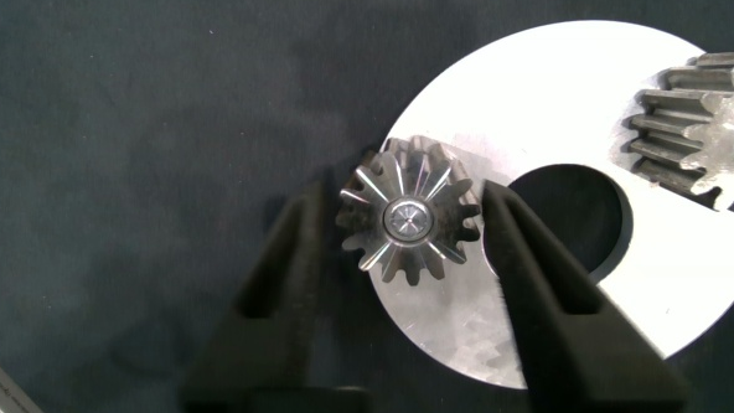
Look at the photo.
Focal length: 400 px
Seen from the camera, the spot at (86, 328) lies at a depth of 7.3 in.
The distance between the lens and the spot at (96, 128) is 6.1 in.
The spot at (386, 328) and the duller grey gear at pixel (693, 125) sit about 4.8 in from each other.
